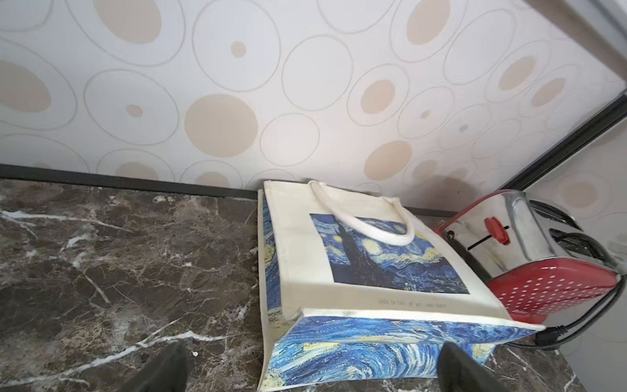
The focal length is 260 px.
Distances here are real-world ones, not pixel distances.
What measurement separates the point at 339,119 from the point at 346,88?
2.13 inches

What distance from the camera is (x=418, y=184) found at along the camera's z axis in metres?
0.647

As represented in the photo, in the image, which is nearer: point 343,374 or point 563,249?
point 343,374

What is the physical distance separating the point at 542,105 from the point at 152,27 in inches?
26.89

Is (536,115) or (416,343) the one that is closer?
(416,343)

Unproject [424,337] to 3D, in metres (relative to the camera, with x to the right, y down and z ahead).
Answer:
(0.128, 0.152, 0.296)

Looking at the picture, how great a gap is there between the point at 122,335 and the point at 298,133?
34.5 cm

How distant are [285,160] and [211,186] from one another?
0.138 m

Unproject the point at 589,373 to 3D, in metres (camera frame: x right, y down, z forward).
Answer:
(0.620, 0.372, 0.573)

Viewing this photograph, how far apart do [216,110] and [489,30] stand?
0.408 metres

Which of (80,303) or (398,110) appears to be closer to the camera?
(80,303)

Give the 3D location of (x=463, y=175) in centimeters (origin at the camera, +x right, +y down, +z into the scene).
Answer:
(37.8, -4.7, 66.6)

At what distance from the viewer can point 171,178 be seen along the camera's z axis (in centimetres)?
43.6

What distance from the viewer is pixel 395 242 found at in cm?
39.3

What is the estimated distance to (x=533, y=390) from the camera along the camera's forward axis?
1.530 ft

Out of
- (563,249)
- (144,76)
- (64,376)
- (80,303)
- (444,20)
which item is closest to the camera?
(64,376)

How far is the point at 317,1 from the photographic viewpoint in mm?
310

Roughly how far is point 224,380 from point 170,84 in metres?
0.339

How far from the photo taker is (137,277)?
0.314m

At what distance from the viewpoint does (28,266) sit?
0.277 meters

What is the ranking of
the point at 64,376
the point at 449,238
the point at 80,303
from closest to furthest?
the point at 64,376
the point at 80,303
the point at 449,238

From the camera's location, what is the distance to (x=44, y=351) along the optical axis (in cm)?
24.3

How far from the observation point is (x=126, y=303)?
0.293 meters
